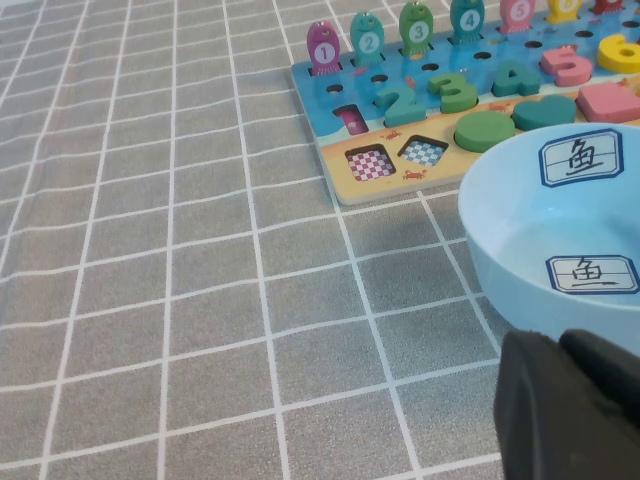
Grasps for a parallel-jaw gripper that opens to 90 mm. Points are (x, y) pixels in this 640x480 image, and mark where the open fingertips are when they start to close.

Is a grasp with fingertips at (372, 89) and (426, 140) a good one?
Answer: Yes

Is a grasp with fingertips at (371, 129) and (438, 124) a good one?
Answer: Yes

